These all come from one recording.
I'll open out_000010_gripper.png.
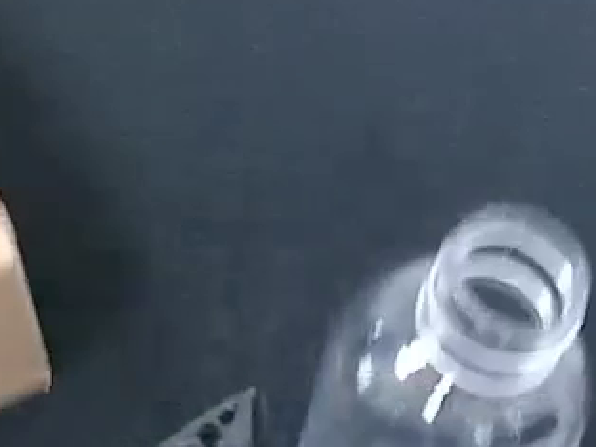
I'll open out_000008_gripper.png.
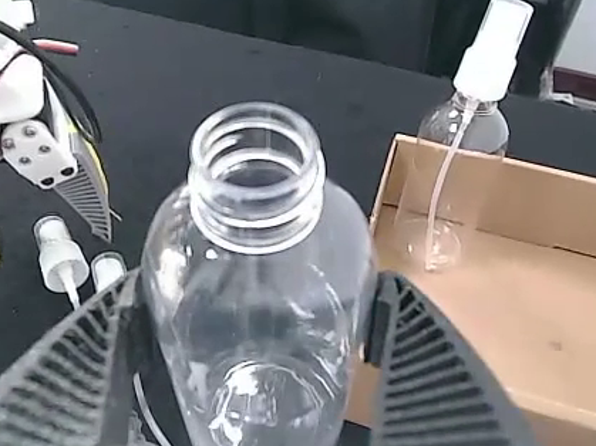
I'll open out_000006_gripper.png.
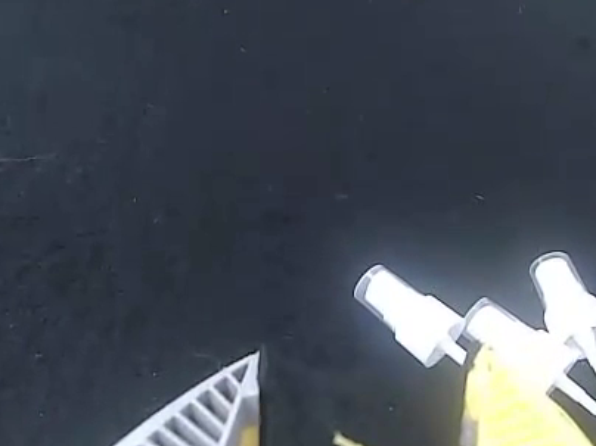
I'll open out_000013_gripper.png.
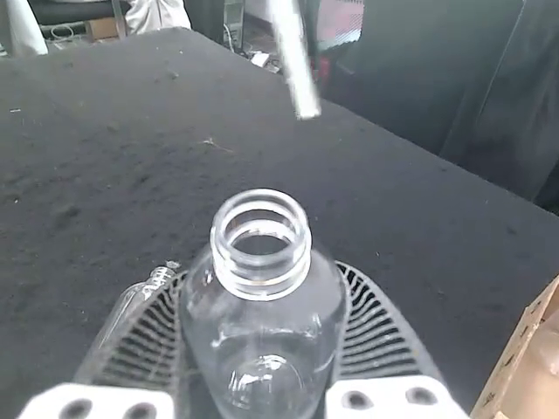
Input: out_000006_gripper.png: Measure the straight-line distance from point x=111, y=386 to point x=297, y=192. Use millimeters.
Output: 122
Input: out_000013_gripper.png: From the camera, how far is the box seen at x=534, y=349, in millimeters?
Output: 296
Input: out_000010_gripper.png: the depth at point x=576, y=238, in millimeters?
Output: 244
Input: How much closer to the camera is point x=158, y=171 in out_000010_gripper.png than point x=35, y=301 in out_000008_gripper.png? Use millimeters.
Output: 67
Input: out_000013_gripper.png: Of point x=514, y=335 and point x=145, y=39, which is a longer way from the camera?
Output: point x=145, y=39
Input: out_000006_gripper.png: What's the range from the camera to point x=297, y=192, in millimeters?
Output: 315
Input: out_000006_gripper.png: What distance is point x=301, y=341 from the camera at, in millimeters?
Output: 263
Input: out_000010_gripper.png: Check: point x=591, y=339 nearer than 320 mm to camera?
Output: yes
